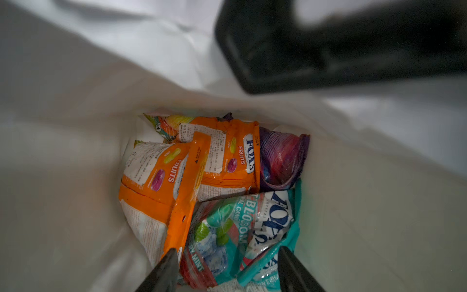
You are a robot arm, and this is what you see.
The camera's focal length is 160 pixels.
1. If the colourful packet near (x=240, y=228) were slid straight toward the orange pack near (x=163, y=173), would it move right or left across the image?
left
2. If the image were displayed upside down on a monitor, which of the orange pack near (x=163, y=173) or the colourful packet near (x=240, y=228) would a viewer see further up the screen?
the colourful packet
